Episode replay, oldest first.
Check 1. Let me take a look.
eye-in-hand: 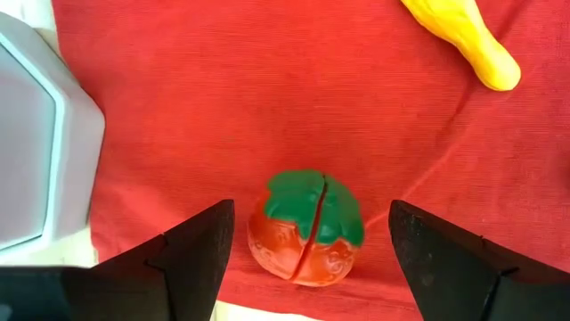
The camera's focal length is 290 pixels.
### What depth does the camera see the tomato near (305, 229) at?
8.8 cm.

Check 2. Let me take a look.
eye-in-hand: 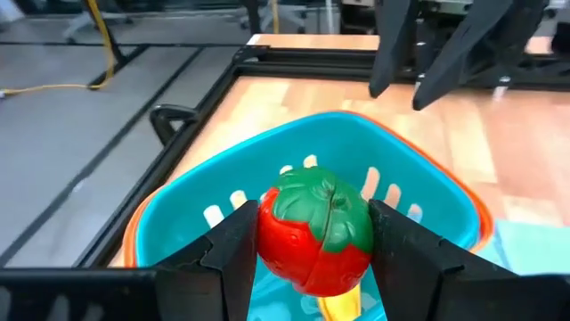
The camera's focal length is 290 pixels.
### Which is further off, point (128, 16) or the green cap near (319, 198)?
Point (128, 16).

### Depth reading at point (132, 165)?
160.9 cm.

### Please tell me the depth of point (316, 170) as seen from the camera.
10.2 cm.

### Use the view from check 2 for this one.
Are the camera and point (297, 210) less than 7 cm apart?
No.

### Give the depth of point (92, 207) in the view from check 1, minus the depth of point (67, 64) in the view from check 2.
-246.5 cm.

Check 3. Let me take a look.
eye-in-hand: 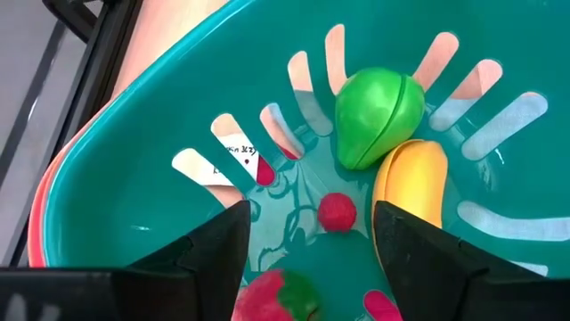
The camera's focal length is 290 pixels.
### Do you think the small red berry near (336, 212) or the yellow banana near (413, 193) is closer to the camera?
The yellow banana.

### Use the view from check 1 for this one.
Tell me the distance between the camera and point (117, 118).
13.3 cm.

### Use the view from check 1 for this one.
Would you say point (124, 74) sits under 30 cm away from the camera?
Yes.

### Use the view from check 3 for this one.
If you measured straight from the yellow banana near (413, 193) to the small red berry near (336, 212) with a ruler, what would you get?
4.6 cm.

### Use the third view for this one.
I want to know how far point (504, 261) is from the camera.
6.2 cm.

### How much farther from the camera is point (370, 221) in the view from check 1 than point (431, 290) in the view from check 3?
5.1 cm.

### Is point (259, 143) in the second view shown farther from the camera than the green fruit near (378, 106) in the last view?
Yes.

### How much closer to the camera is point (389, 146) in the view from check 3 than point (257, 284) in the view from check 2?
9.0 cm.

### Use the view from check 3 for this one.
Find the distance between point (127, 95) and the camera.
11.2 cm.

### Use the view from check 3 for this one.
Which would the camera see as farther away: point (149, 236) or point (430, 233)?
Point (149, 236).

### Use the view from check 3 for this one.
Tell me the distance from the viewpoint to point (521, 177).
15.7 cm.

